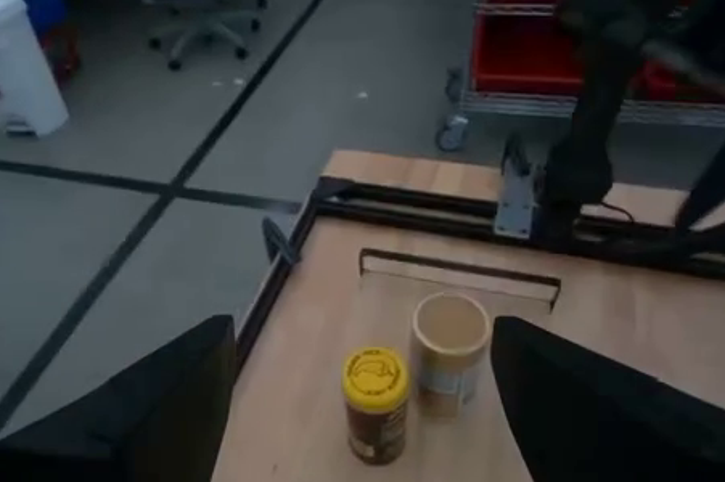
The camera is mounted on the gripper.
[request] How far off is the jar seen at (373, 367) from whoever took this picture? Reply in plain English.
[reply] The range from the camera to the jar seen at (373, 367) is 37.3 cm.
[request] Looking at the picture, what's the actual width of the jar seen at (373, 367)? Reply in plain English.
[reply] Measured across, the jar seen at (373, 367) comes to 4.2 cm.
